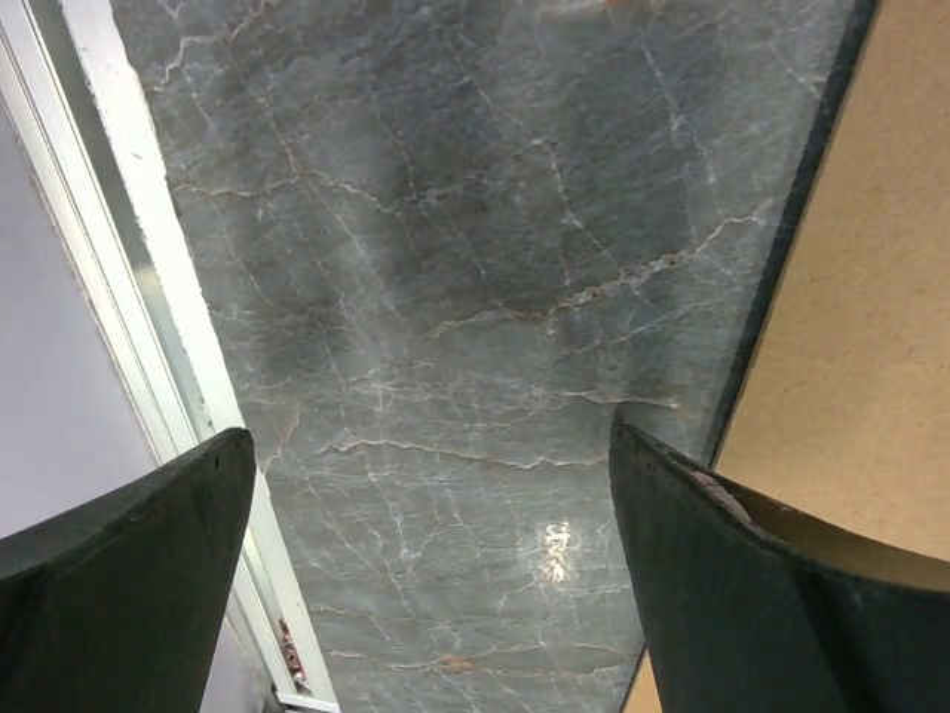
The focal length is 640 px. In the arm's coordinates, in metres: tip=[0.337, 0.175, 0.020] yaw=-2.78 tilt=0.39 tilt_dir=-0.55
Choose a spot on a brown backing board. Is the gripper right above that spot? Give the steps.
Brown backing board: at (892, 427)
Spot straight below the gripper: (440, 411)
Offset right in the picture ≈ 0.097 m
Offset up in the picture ≈ 0.013 m (measured parallel to the ground, though from here the point appears below the landing spot)
Picture right, in the arm's axes = (cos(yaw), sin(yaw)) = (cos(-2.78), sin(-2.78)) = (-0.935, -0.354)
Picture up, in the arm's axes = (-sin(yaw), cos(yaw)) = (0.354, -0.935)
Move = offset right × picture right + offset up × picture up = 0.097 × (-0.935, -0.354) + 0.013 × (0.354, -0.935) = (-0.086, -0.046) m
Target = tip + move = (0.337, 0.175) + (-0.086, -0.046) = (0.251, 0.129) m
Length of the move = √((-0.086)² + (-0.046)²) = 0.098 m
Lined up (within 0.02 m)? 0.098 ≥ 0.02, so no
